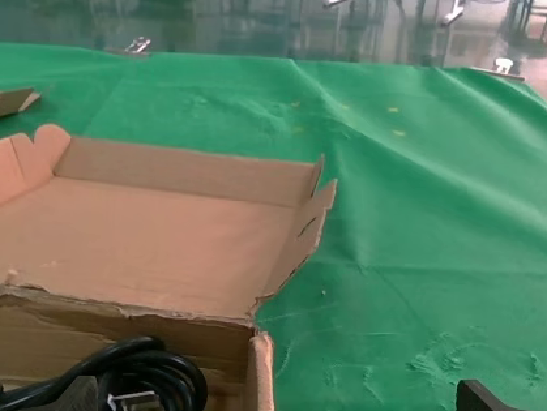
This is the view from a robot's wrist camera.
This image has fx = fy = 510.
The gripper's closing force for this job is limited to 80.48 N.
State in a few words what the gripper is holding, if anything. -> Nothing visible
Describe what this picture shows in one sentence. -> An open cardboard box with a coiled black cable inside sits on a wrinkled green cloth, with a shiny floor visible beyond the cloth's edge.
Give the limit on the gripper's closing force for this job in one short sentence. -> The closing force is limited to 80.48 N.
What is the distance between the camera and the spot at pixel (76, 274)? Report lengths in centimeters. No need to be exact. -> 30
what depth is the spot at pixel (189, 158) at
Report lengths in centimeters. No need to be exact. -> 44
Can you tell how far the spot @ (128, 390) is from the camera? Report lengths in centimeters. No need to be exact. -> 25
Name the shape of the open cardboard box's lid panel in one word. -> Rectangular
